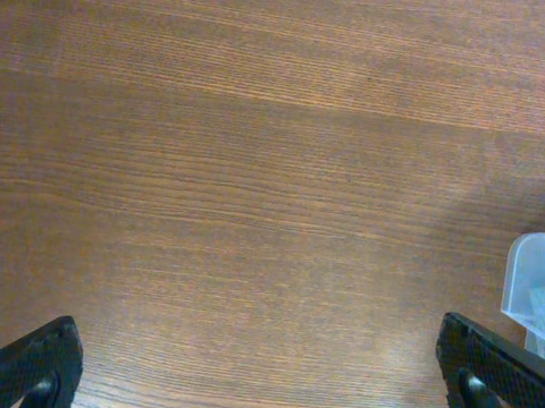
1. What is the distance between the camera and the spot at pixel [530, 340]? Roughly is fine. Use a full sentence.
Looking through the camera, the spot at pixel [530, 340] is about 0.31 m away.
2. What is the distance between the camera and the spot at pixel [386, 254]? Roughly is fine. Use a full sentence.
Looking through the camera, the spot at pixel [386, 254] is about 0.31 m away.
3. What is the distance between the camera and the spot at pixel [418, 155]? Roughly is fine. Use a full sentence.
Looking through the camera, the spot at pixel [418, 155] is about 0.31 m away.
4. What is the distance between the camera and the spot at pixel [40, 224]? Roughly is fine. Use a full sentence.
Looking through the camera, the spot at pixel [40, 224] is about 0.30 m away.
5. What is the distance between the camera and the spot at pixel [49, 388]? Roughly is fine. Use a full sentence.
Looking through the camera, the spot at pixel [49, 388] is about 0.08 m away.
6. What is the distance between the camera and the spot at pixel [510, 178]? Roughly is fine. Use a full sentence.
Looking through the camera, the spot at pixel [510, 178] is about 0.31 m away.
